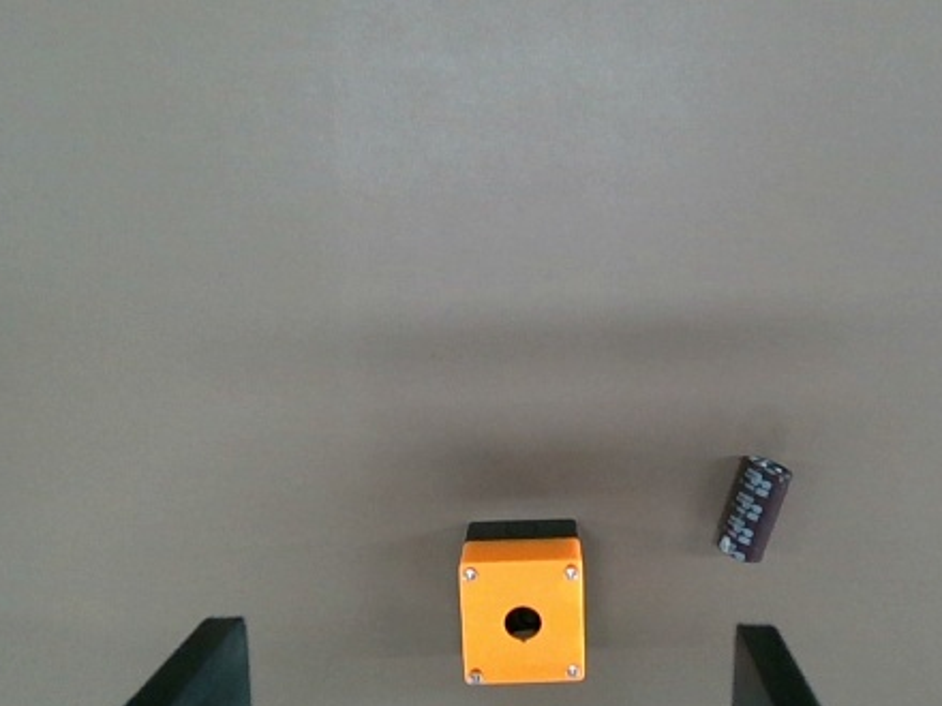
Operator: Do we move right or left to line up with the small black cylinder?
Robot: Right.
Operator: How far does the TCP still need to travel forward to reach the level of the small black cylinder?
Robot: 34.1 cm.
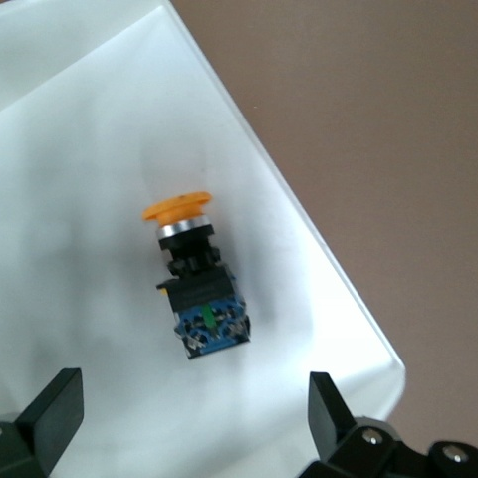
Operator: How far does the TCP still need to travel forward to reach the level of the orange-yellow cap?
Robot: 4.2 cm.
